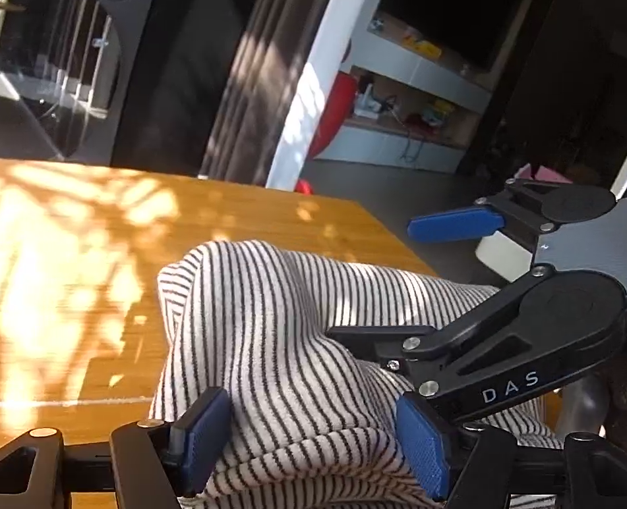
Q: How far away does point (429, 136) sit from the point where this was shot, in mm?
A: 3418 mm, roughly.
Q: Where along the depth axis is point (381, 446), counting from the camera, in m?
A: It's about 0.138 m away.
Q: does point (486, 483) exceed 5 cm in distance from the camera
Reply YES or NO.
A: YES
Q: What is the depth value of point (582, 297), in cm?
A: Roughly 16.7 cm.
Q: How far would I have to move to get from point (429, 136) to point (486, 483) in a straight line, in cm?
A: Approximately 355.1 cm.
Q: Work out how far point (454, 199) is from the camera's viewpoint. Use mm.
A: About 3172 mm from the camera.
